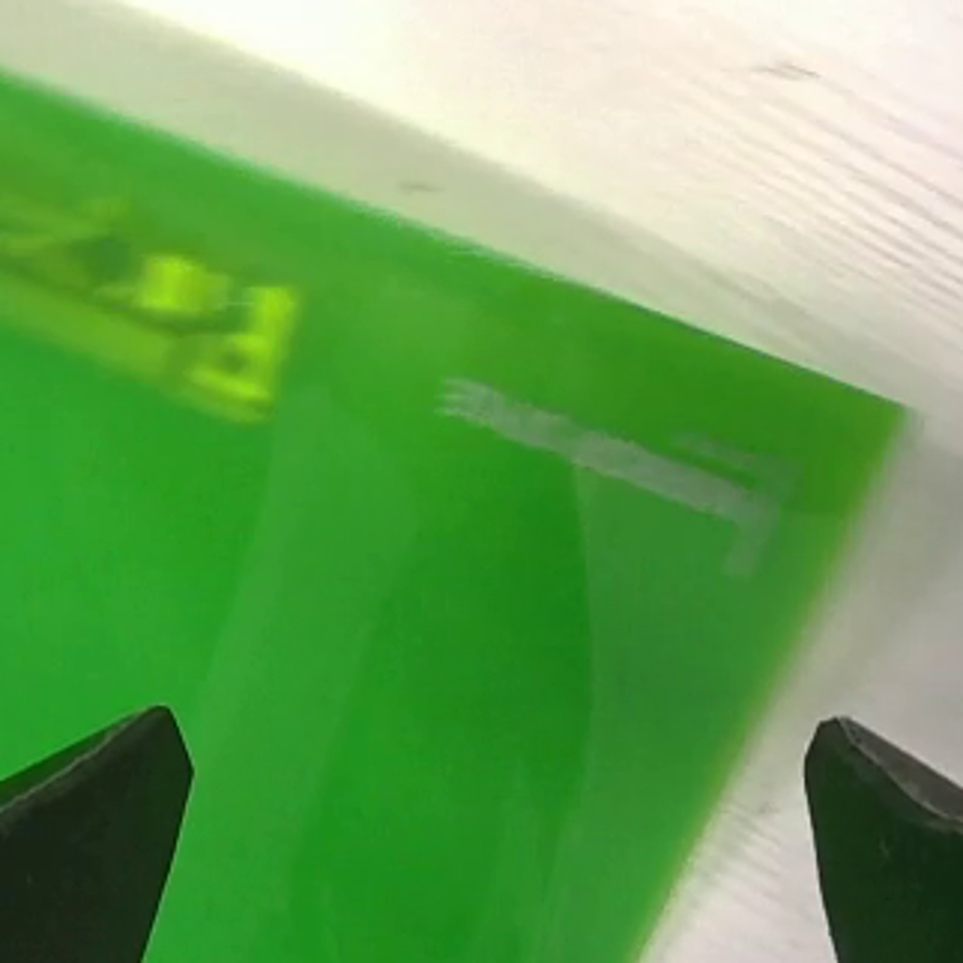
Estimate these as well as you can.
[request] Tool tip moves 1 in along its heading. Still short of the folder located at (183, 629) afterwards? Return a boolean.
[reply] true
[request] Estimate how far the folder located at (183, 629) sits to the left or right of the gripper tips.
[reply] Roughly 7.3 cm to the left for the folder located at (183, 629).
